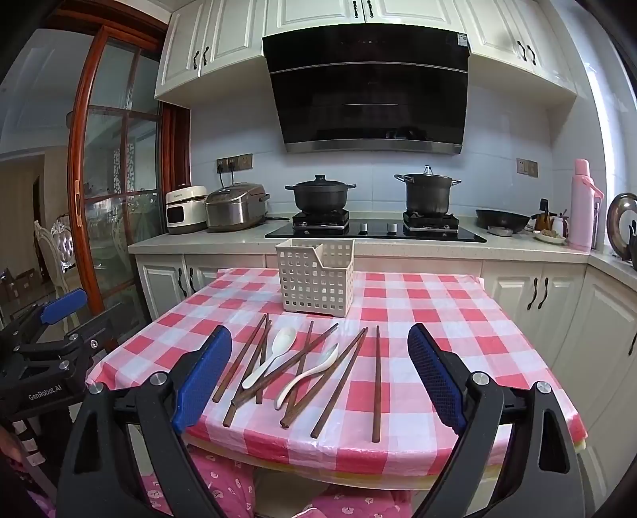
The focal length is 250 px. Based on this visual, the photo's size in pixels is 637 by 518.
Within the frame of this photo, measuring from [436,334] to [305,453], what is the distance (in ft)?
1.031

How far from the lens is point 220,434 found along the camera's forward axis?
241 millimetres

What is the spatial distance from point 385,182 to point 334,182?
1.269ft

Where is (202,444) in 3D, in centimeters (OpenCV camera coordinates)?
(-17.4, 26.7, 25.8)

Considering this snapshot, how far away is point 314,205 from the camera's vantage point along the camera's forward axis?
97.0 cm

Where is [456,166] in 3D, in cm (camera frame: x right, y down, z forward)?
(73.6, -52.5, 110.8)

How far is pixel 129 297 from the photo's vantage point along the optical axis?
114.5 cm

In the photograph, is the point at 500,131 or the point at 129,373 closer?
the point at 129,373

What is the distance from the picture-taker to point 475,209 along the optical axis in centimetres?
115.0

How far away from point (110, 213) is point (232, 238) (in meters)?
0.859

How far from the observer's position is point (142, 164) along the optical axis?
3.834 ft

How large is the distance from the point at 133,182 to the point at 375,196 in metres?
1.434

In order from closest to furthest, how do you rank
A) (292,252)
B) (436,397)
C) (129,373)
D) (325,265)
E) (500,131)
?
(436,397)
(129,373)
(292,252)
(325,265)
(500,131)

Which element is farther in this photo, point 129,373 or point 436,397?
point 129,373

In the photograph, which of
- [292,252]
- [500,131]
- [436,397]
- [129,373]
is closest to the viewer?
[436,397]

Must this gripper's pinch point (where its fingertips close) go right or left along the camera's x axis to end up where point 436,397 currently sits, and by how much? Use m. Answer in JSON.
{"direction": "right", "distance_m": 0.045}

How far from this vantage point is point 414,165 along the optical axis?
3.811 ft

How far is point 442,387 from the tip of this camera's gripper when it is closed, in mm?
71

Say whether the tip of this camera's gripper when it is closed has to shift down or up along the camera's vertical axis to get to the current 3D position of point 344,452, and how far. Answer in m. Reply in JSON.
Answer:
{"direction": "down", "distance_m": 0.170}

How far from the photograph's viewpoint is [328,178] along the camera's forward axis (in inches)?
50.26

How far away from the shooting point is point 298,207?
3.348 feet

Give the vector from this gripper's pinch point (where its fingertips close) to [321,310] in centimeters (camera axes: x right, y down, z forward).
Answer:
(0.3, 6.1, 37.9)

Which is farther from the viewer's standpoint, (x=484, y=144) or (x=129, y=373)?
(x=484, y=144)

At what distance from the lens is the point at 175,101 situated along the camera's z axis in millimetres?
1083

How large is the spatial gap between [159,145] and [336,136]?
1.147 meters

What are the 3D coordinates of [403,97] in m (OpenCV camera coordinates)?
(0.374, -0.747, 0.874)

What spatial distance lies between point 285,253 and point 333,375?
25.8cm
